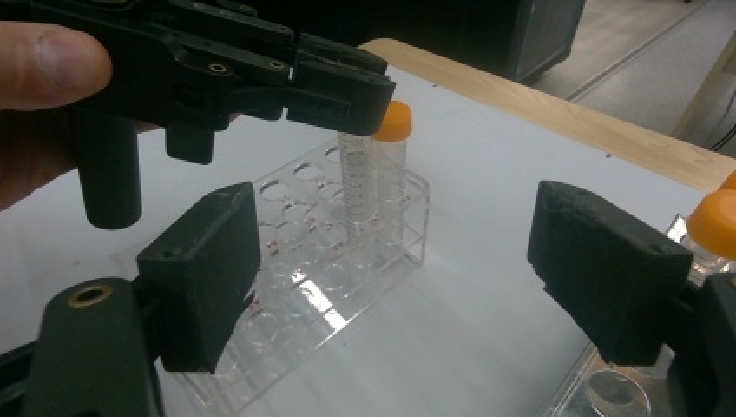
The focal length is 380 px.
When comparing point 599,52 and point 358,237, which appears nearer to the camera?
point 358,237

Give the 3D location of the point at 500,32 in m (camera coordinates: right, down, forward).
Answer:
(0.470, -0.623, 1.328)

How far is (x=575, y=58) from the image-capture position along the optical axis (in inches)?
78.35

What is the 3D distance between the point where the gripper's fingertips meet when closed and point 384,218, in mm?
93

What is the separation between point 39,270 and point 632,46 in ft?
8.691

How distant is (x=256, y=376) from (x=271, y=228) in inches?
3.38

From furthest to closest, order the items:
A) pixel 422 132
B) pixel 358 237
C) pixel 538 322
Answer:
pixel 422 132
pixel 538 322
pixel 358 237

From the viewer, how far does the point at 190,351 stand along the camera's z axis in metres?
0.070

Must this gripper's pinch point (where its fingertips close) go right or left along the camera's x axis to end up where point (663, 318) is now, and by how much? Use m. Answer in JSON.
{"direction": "right", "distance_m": 0.045}

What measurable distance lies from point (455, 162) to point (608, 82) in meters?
1.913

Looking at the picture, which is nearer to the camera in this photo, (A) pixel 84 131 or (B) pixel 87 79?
(B) pixel 87 79

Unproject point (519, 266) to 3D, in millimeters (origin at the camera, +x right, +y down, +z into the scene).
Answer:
(104, 40, 258)

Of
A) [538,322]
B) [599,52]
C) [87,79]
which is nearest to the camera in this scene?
[87,79]

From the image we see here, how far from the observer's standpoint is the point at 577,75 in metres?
1.857

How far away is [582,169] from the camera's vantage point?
32.5 cm

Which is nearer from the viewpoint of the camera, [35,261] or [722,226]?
[722,226]

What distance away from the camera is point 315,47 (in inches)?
6.09

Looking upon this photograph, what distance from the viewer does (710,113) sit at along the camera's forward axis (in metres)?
1.341

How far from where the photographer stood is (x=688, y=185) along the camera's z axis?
335 millimetres

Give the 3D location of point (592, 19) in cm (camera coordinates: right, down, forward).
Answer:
(141.7, -118.5, 235.7)

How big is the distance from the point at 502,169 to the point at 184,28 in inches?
10.49

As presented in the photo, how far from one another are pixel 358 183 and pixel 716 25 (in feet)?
10.162

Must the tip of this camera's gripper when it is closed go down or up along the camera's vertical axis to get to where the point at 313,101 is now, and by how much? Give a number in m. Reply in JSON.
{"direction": "up", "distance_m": 0.046}

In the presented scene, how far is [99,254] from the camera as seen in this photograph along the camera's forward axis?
285 mm

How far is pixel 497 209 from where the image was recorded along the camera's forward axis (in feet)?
0.977

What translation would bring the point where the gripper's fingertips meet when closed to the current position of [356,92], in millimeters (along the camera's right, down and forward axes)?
(-13, -50, 30)
